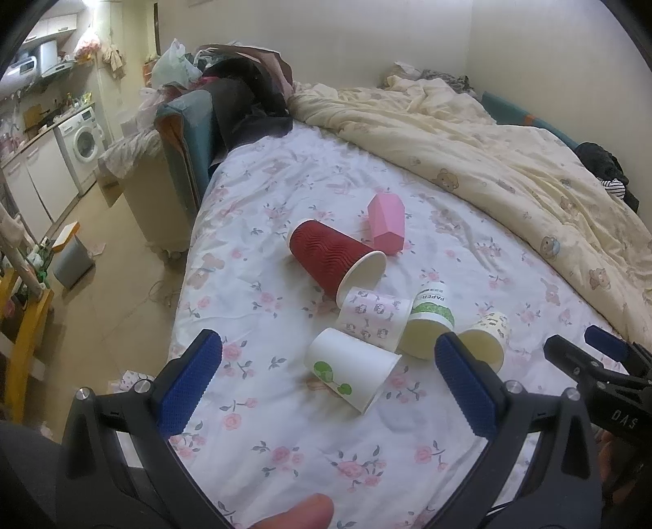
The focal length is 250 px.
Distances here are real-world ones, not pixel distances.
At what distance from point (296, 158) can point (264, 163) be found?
8.5 centimetres

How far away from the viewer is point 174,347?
251mm

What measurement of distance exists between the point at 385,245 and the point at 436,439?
0.288m

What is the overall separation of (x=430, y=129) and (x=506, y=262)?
1.716ft

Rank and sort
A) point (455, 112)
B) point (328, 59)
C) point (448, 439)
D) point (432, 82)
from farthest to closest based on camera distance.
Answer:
point (328, 59) → point (432, 82) → point (455, 112) → point (448, 439)

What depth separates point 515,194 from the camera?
45.4cm

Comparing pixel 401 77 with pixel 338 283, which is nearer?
pixel 338 283

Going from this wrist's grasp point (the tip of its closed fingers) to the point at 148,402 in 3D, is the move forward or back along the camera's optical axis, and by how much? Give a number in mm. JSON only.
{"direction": "back", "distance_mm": 75}

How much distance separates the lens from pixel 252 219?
427mm

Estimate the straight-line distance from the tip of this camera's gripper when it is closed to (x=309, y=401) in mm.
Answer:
157

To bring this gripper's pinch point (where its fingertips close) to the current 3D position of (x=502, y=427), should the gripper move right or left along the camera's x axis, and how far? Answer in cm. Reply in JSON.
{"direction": "right", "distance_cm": 5.1}

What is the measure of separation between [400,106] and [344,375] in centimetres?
121.9

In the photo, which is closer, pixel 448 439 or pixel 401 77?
pixel 448 439

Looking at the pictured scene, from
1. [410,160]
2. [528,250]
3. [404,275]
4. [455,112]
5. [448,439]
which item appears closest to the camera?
[448,439]

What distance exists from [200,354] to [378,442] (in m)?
0.219

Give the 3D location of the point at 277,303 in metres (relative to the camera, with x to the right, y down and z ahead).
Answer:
(-0.066, 0.056, 0.323)

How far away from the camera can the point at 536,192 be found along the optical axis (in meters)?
0.479

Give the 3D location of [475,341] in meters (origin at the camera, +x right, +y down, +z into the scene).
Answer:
(0.170, 0.092, 0.242)

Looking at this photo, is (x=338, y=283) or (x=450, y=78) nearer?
(x=338, y=283)

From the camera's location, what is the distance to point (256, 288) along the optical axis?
1.081 ft

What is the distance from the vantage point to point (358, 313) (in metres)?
0.261

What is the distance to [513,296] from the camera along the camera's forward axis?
33.9 centimetres

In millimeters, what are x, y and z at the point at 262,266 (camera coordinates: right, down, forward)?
(-94, 7, 355)

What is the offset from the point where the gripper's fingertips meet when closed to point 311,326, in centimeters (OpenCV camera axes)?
(-2.0, 4.6, 17.1)

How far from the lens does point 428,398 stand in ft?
0.800

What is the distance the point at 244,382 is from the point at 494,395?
253 mm

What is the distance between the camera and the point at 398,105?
1012 millimetres
